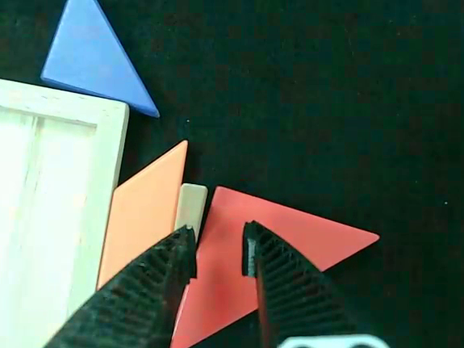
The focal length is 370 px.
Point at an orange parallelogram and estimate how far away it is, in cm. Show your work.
Location: (144, 222)
Edges: (109, 209), (175, 220)
Size in the image = sqrt((175 - 109)**2 + (220 - 209)**2) = 67 px
True size ~ 2.6 cm
Distance from the camera = focal length * true size / size in the image = 370 * 2.6 / 67 = 14.4 cm
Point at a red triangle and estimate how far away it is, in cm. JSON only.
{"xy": [294, 229], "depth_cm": 14.7}
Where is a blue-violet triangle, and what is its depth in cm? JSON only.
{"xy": [92, 56], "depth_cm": 14.4}
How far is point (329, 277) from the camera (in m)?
0.149
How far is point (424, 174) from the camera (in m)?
0.155
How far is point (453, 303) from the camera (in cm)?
15.1
